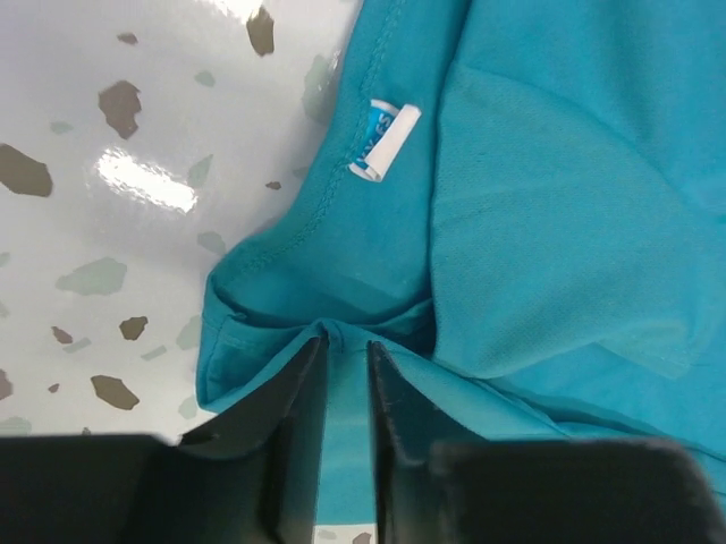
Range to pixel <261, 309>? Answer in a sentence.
From where the picture was taken, pixel <261, 309> is about 0.173 m away.
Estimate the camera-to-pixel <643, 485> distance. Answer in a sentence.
Pixel <643, 485> is at a depth of 0.031 m.
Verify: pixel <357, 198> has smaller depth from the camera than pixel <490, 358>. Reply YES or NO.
YES
